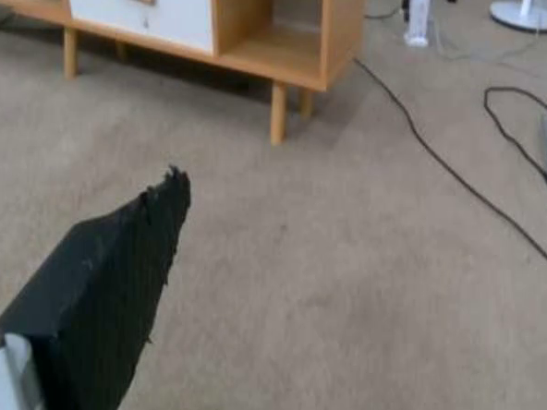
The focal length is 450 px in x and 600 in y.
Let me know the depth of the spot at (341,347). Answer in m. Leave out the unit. 0.727
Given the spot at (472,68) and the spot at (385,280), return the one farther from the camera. spot at (472,68)
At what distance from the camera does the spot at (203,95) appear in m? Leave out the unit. 1.383
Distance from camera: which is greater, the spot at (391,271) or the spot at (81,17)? spot at (81,17)
